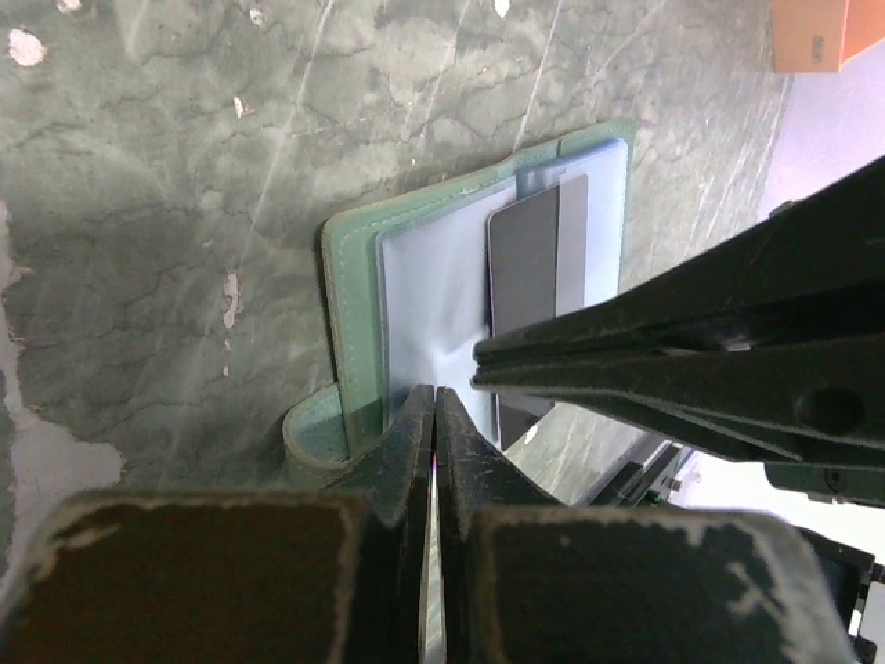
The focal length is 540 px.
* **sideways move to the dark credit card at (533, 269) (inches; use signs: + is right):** 1.1
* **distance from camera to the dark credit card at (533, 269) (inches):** 7.1
